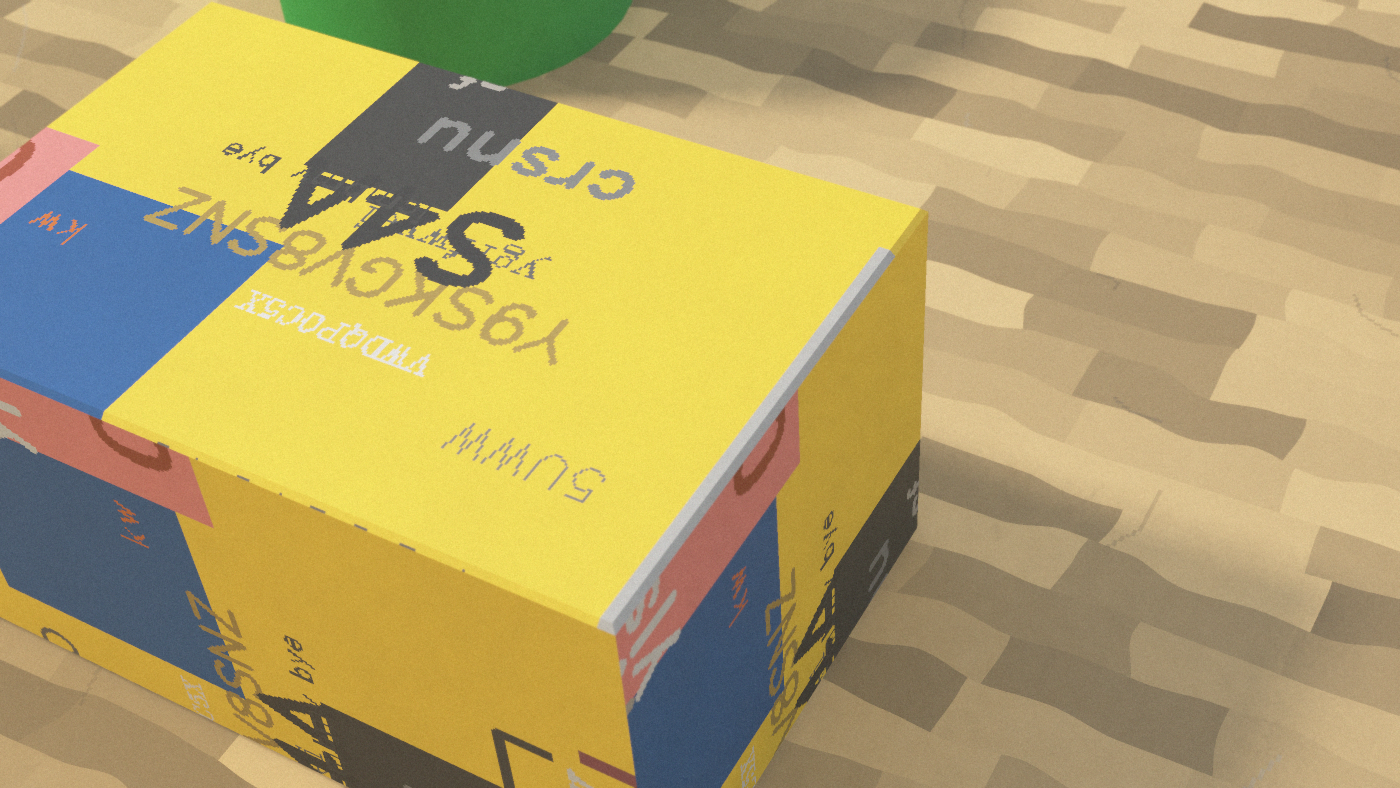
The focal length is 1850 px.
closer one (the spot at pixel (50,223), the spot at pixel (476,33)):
the spot at pixel (50,223)
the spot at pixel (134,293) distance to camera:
9.6in
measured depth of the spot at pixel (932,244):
13.5in
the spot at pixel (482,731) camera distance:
9.0in
